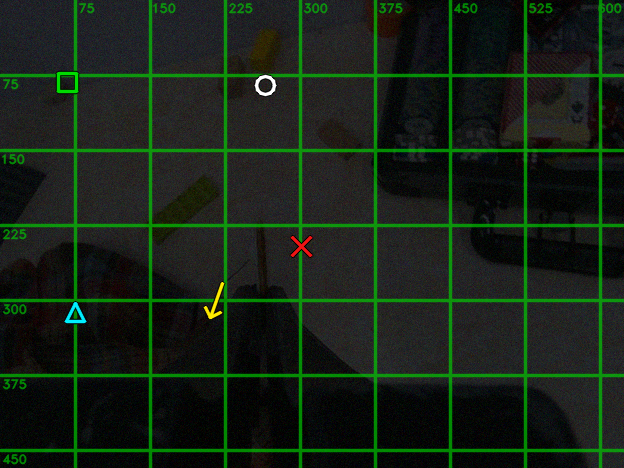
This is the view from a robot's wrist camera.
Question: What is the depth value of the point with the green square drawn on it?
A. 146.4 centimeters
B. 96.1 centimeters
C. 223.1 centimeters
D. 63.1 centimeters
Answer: D. 63.1 centimeters

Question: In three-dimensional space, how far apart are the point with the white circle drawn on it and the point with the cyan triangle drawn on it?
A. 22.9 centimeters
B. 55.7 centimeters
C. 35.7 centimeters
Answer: C. 35.7 centimeters

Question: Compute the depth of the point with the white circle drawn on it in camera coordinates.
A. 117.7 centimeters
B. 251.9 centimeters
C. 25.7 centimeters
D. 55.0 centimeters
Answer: D. 55.0 centimeters

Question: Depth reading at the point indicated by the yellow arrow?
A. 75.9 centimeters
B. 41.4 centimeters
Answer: B. 41.4 centimeters

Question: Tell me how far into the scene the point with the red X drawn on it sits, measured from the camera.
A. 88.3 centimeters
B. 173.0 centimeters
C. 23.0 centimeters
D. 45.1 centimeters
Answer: D. 45.1 centimeters

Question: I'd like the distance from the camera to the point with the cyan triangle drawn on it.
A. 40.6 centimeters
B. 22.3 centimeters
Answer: A. 40.6 centimeters

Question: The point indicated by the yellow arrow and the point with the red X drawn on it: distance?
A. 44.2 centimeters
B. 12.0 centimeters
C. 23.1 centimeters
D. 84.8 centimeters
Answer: B. 12.0 centimeters

